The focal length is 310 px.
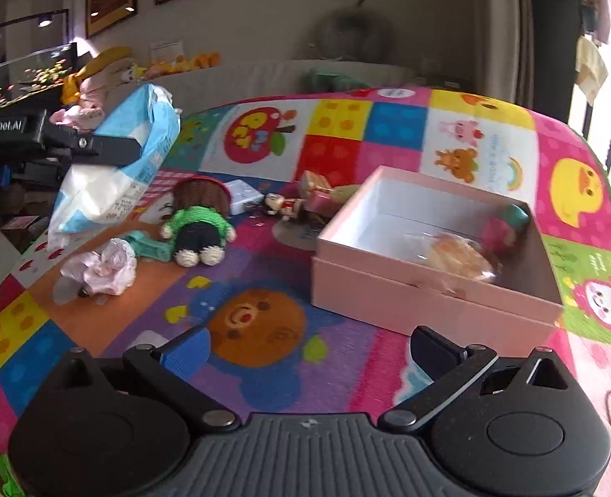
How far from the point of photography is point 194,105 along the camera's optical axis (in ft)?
4.141

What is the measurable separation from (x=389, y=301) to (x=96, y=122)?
2.002m

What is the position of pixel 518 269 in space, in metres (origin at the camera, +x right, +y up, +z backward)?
(0.222, -0.020, -0.264)

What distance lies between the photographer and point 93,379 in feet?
0.197

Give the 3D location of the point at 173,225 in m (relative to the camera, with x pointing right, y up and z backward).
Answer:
(-0.143, 0.026, -0.311)

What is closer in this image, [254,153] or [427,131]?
[427,131]

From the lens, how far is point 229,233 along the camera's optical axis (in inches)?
13.02

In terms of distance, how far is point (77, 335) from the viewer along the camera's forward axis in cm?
22.1

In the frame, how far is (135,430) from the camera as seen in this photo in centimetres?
4.6

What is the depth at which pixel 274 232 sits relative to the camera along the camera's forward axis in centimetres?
36.5

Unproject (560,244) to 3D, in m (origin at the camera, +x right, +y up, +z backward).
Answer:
(0.368, 0.008, -0.332)

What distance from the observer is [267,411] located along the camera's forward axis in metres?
0.181

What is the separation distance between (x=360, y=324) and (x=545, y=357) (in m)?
0.179

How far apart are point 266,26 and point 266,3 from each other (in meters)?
0.127

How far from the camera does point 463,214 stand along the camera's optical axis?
0.341 m

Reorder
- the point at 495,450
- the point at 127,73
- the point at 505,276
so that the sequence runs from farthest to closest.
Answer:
the point at 127,73
the point at 505,276
the point at 495,450

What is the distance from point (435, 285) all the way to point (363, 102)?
1.337 feet

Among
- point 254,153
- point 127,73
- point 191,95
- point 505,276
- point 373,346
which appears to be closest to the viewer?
point 373,346

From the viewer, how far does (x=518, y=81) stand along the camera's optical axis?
58.6 cm

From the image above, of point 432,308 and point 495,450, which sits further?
point 432,308

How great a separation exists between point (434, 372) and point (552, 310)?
133 millimetres

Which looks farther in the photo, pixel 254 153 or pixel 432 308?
pixel 254 153

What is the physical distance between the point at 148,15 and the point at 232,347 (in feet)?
6.868
